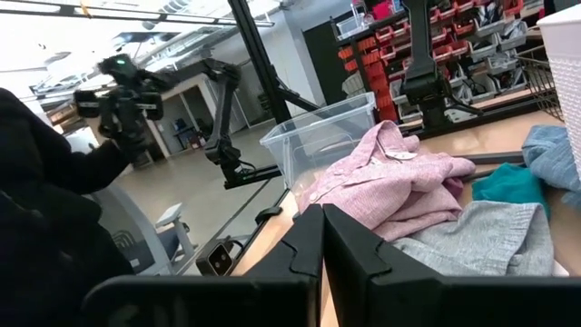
the pink button shirt at (399,177)-to-surface at (455,47) depth gap ... 195.1 centimeters
estimated depth of the surface at (518,265) ... 26.9 centimeters
lens-to-surface at (173,45) distance ... 522.9 centimeters
front-most of the surface at (415,45), the surface at (314,216) ... the surface at (314,216)
the surface at (335,277) z distance from camera ... 8.3 centimeters
spatial distance the pink button shirt at (399,177) to the surface at (518,265) ... 14.3 centimeters
